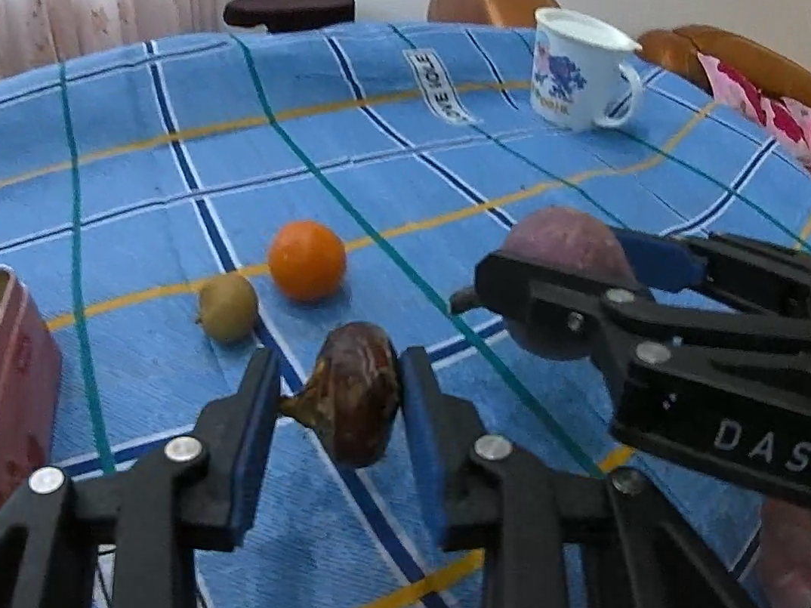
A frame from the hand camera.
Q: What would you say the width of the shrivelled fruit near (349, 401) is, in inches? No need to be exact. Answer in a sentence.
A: To grasp the shrivelled fruit near (349, 401), the gripper must open about 1 inch.
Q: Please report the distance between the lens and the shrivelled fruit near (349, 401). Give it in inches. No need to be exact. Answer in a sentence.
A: The shrivelled fruit near (349, 401) appears at a camera distance of 4 inches.
